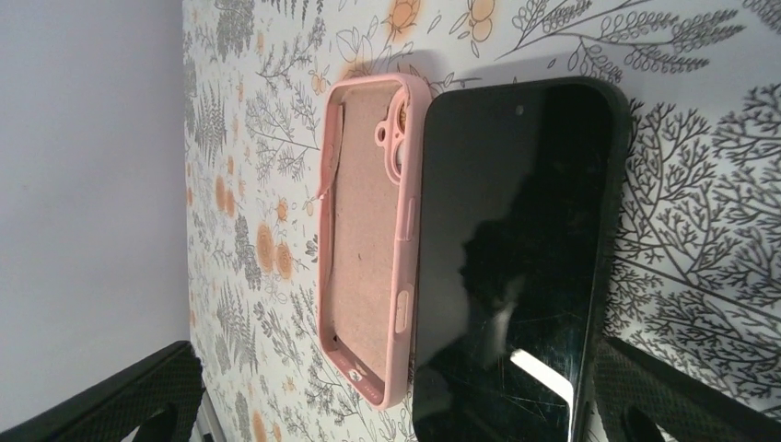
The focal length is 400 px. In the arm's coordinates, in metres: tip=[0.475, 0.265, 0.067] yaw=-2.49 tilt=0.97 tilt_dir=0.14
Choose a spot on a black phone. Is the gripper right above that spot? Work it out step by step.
Black phone: at (527, 140)
Going straight down, the gripper lands at: (519, 329)
Gap right in the image ≈ 0.006 m
Gap up in the image ≈ 0.057 m
Image right, in the arm's axes = (cos(yaw), sin(yaw)) = (cos(-2.49), sin(-2.49)) = (-0.795, -0.606)
Image up, in the arm's axes = (-sin(yaw), cos(yaw)) = (0.606, -0.795)
Move = gap right * image right + gap up * image up = 0.006 * (-0.795, -0.606) + 0.057 * (0.606, -0.795) = (0.030, -0.049) m
New position = tip + move = (0.475, 0.265) + (0.030, -0.049) = (0.505, 0.216) m
Length of the move = sqrt(0.030^2 + (-0.049)^2) = 0.057 m
Lined up (within 0.02 m)? 0.057 >= 0.02, so no
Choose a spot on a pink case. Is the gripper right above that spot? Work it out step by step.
Pink case: at (378, 105)
Going straight down, the gripper lands at: (519, 329)
Gap right in the image ≈ -0.079 m
Gap up in the image ≈ 0.086 m
Image right, in the arm's axes = (cos(yaw), sin(yaw)) = (cos(-2.49), sin(-2.49)) = (-0.795, -0.606)
Image up, in the arm's axes = (-sin(yaw), cos(yaw)) = (0.606, -0.795)
Move = gap right * image right + gap up * image up = -0.079 * (-0.795, -0.606) + 0.086 * (0.606, -0.795) = (0.115, -0.020) m
New position = tip + move = (0.475, 0.265) + (0.115, -0.020) = (0.590, 0.245) m
Length of the move = sqrt(0.115^2 + (-0.020)^2) = 0.117 m
Lined up (within 0.02 m)? 0.117 >= 0.02, so no
